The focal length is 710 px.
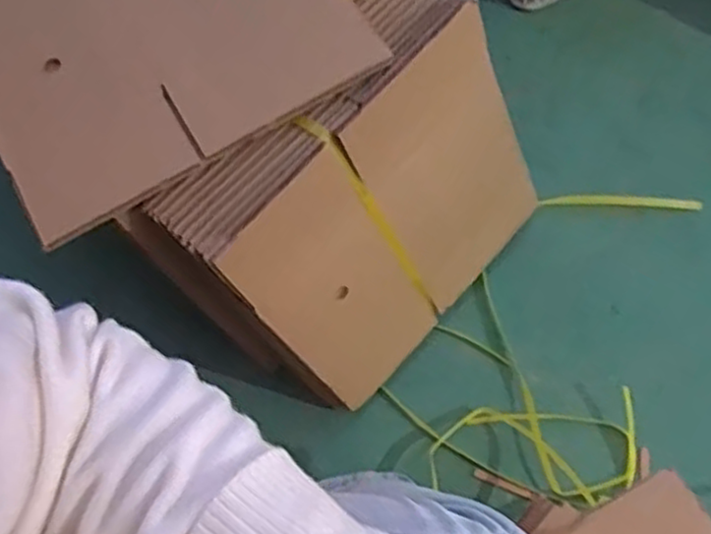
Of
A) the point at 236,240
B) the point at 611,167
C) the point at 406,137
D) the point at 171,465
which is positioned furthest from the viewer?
the point at 611,167

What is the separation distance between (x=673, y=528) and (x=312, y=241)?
1.244 feet

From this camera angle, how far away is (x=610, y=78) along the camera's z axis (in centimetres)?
96.0

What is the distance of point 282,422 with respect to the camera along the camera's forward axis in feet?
2.81

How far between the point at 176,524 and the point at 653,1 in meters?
1.02

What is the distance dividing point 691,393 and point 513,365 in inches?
8.53

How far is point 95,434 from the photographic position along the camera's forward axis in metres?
0.25

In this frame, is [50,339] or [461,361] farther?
[461,361]

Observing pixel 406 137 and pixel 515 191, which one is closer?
pixel 406 137

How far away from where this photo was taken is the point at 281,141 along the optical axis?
2.072 ft

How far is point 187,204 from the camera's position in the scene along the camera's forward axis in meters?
0.62

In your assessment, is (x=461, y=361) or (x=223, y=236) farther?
(x=461, y=361)

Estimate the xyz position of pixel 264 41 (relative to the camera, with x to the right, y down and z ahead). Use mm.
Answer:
(-89, -218, 689)

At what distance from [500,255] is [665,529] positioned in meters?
0.44

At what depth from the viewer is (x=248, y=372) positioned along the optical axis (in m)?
0.85

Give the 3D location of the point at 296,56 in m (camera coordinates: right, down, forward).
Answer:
(-0.058, -0.206, 0.694)

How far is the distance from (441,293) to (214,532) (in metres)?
0.63

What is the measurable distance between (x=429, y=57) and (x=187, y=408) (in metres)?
0.48

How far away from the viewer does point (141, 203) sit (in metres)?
0.62

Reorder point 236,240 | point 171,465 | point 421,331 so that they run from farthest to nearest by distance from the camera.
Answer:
point 421,331 > point 236,240 > point 171,465

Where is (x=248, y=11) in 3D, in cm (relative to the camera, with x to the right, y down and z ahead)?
(-10.2, -24.4, 67.7)

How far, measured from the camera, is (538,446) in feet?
2.70

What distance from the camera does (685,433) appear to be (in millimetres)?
842
